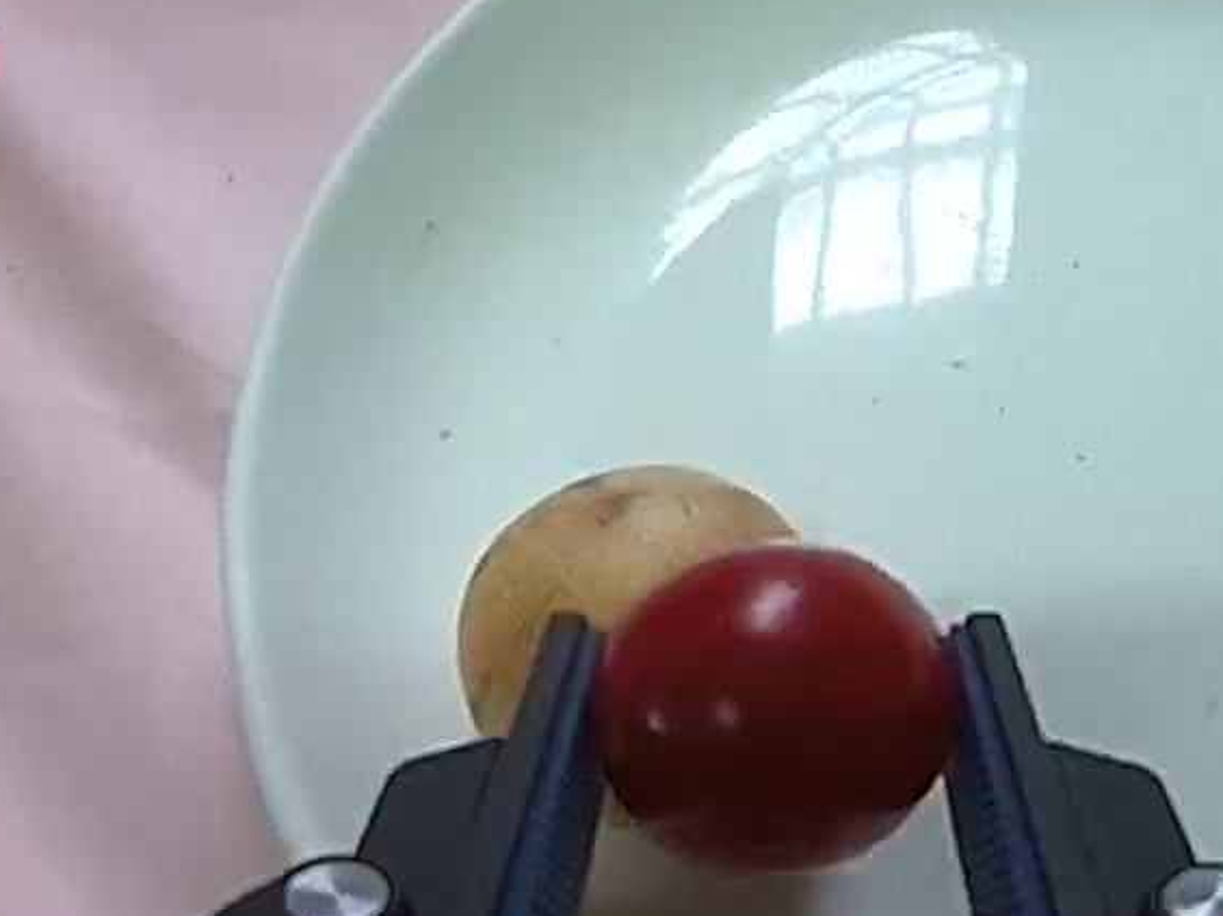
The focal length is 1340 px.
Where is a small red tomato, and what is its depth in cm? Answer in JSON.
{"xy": [773, 689], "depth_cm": 10.4}
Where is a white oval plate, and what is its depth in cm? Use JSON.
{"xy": [1050, 191], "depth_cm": 20.9}
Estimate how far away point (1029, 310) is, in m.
0.196
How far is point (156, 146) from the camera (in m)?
0.233
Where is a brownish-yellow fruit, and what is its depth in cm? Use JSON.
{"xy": [617, 533], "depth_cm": 13.9}
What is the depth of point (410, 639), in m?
0.155
